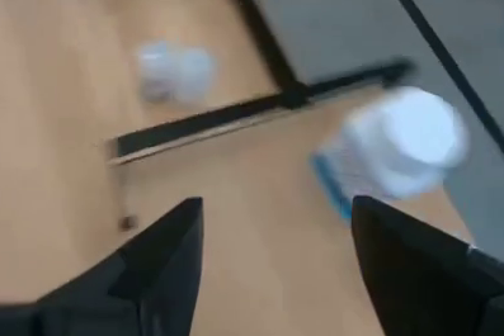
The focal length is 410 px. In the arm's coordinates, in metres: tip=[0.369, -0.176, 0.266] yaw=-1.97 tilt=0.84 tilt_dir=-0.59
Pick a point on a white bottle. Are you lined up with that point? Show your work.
White bottle: pixel (400, 145)
Spot straight below the gripper: (207, 285)
Offset right in the picture ≈ 0.072 m
Offset up in the picture ≈ 0.051 m
Picture right, in the arm's axes = (cos(yaw), sin(yaw)) = (cos(-1.97), sin(-1.97)) = (-0.389, -0.921)
Picture up, in the arm's axes = (-sin(yaw), cos(yaw)) = (0.921, -0.389)
Move = offset right × picture right + offset up × picture up = 0.072 × (-0.389, -0.921) + 0.051 × (0.921, -0.389) = (0.019, -0.086) m
Target = tip + move = (0.369, -0.176) + (0.019, -0.086) = (0.388, -0.262) m
Length of the move = √(0.019² + (-0.086)²) = 0.088 m
Lined up (within 0.02 m)? 0.088 ≥ 0.02, so no
